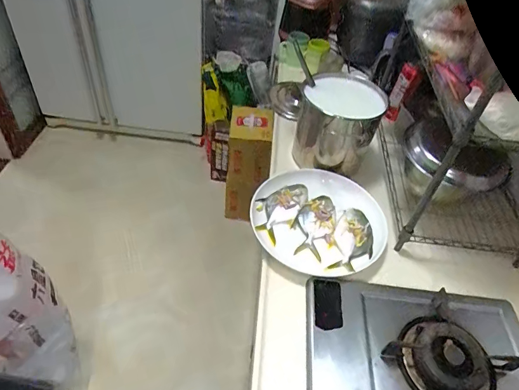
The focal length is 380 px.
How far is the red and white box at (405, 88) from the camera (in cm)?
101.9
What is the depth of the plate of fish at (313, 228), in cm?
82.6
